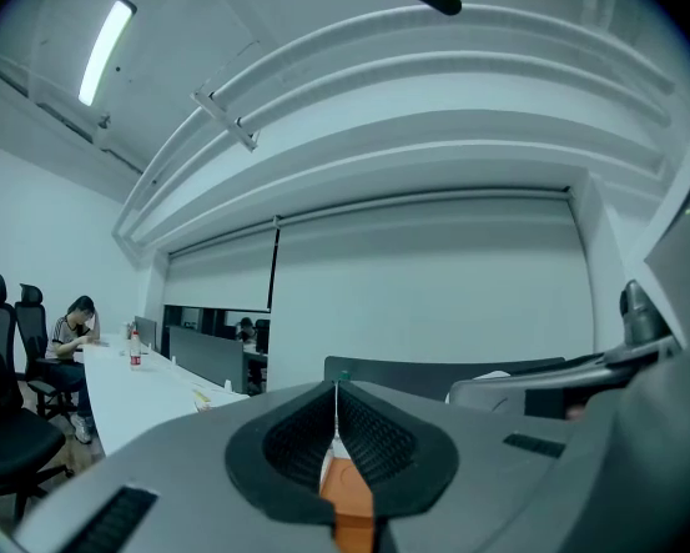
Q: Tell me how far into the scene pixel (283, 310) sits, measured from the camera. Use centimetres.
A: Approximately 108.8 centimeters
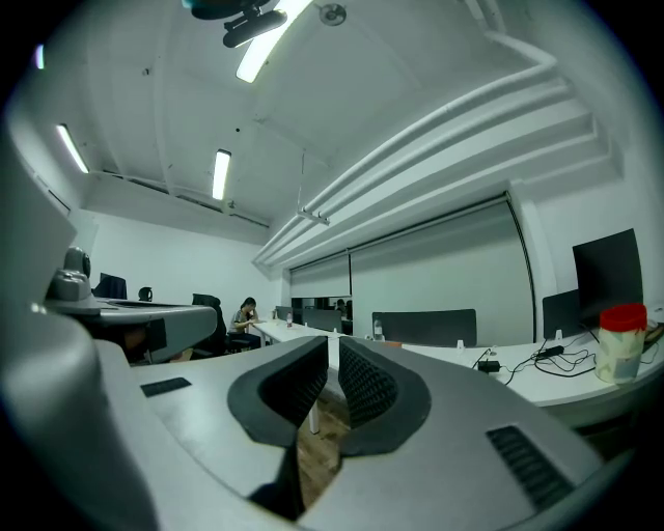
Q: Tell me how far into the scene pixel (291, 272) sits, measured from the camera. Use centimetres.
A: Approximately 358.7 centimeters
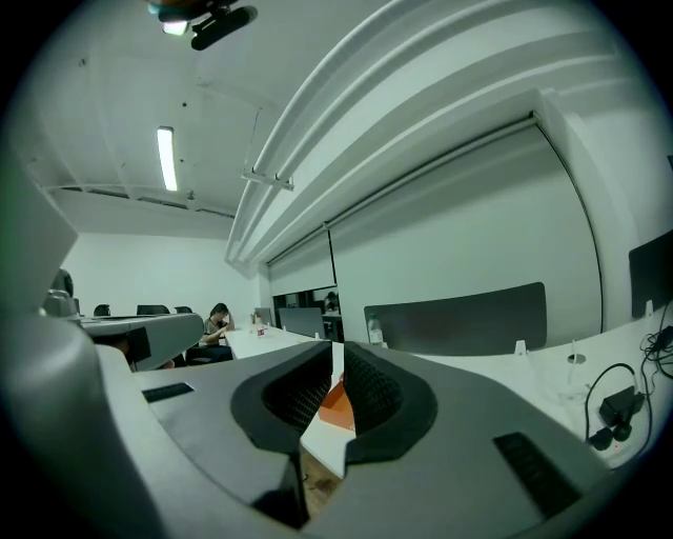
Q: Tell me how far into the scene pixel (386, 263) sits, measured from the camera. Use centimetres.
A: Approximately 112.4 centimeters
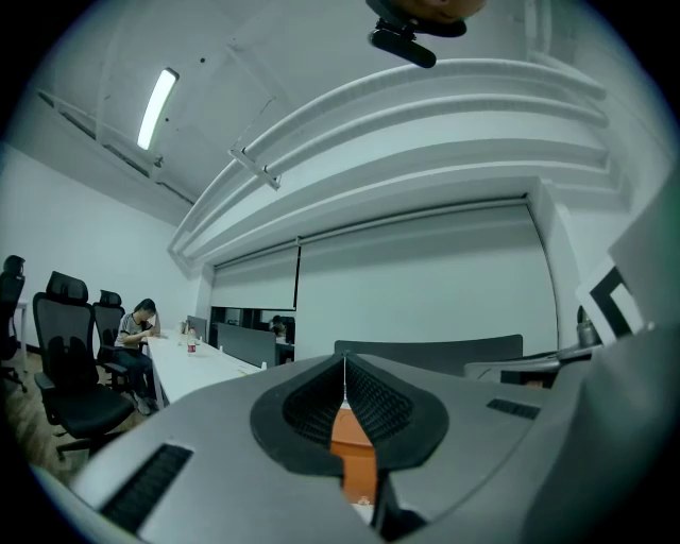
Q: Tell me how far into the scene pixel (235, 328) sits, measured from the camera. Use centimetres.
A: Approximately 114.7 centimeters
